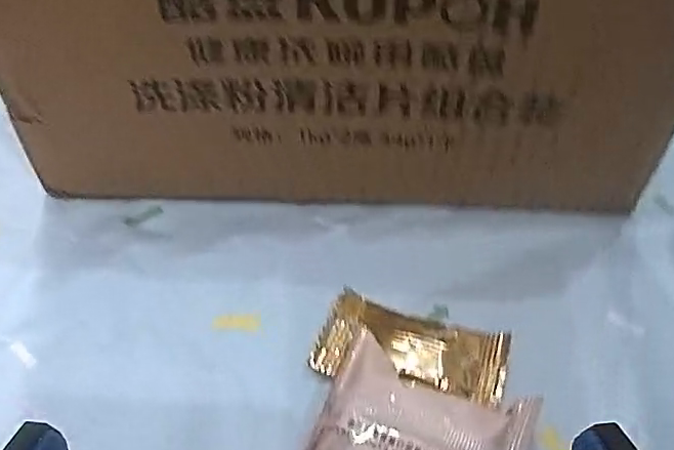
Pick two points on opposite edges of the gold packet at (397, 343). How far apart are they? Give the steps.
Real span: about 6.0 cm
Edge pixels: (319, 330), (507, 362)
Span in pixels = sqrt((507 - 319)^2 + (362 - 330)^2) = 191 px
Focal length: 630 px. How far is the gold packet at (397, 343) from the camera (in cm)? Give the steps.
Depth = focal length * real span / span in pixels = 630 * 6.0 / 191 = 19.8 cm
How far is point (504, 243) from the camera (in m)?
0.220
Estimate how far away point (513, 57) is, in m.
0.168
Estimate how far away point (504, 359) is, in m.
0.190
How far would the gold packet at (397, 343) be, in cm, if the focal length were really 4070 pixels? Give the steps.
Depth = focal length * real span / span in pixels = 4070 * 6.0 / 191 = 127.9 cm
